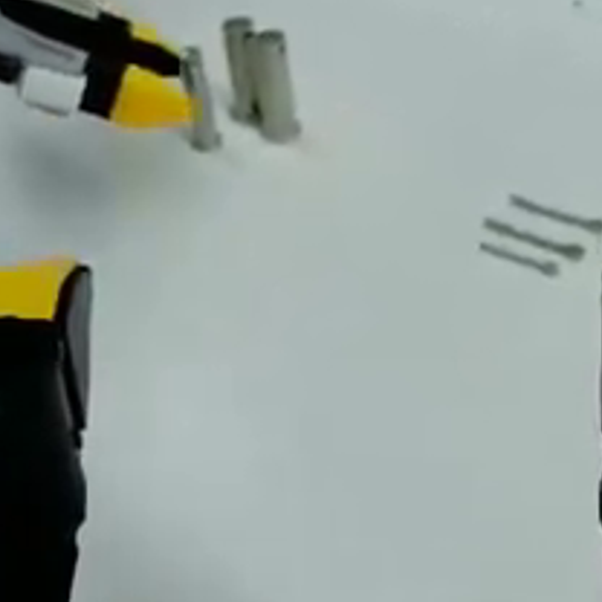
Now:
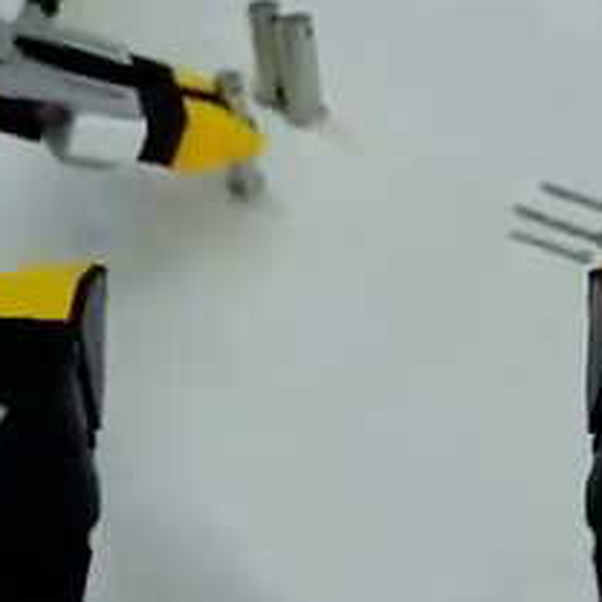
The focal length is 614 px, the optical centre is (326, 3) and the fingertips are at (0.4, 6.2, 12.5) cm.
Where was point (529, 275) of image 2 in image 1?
[501, 287]
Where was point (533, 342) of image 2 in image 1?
[502, 352]
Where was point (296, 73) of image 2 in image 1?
[271, 90]
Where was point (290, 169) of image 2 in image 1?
[265, 178]
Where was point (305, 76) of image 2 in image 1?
[279, 92]
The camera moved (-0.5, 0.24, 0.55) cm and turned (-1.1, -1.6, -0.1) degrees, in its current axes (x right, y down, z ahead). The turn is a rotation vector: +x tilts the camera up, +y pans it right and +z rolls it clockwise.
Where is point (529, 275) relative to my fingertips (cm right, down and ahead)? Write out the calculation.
In image 1: (501, 287)
Lens distortion: too large to triangulate
Depth ≈ 23.5 cm
Right of the camera ≈ 8.7 cm
Down from the camera ≈ 11.7 cm
From the fingertips = (right, down, depth) - fingertips = (8.7, 11.7, 23.5) - (0.4, 6.2, 12.5) = (8.3, 5.5, 11.0) cm
Between the fingers? no
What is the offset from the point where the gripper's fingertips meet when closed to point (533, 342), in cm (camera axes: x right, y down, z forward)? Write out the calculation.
In image 1: (502, 352)
Lens distortion: too large to triangulate
Depth ≈ 20.2 cm
Right of the camera ≈ 8.0 cm
Down from the camera ≈ 13.1 cm
From the fingertips = (right, down, depth) - fingertips = (8.0, 13.1, 20.2) - (0.4, 6.2, 12.5) = (7.6, 6.9, 7.7) cm
Between the fingers? no
